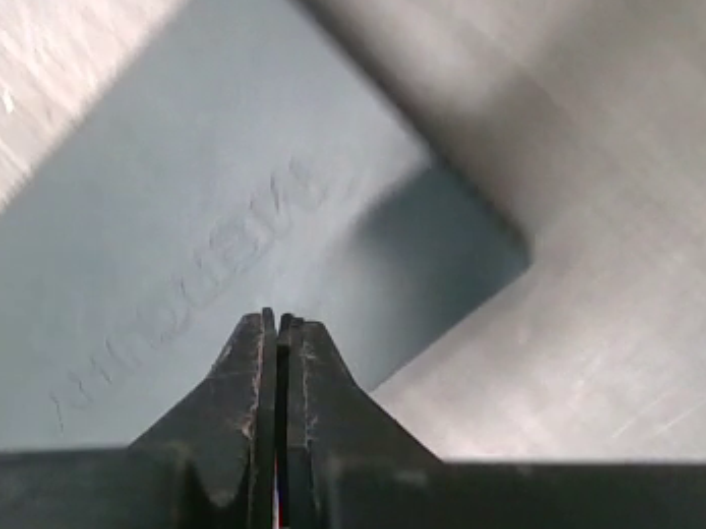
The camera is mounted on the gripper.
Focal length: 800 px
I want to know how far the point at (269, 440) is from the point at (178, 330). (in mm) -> 123
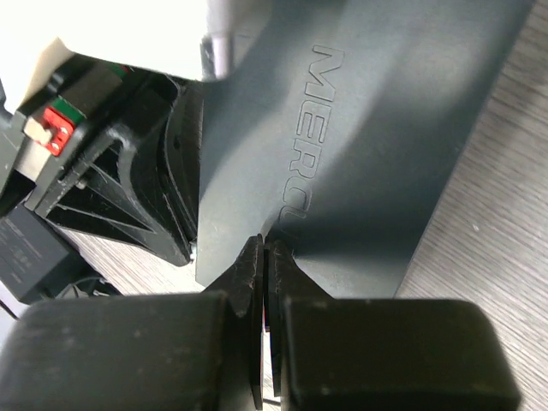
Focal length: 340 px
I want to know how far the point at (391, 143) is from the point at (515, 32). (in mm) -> 43
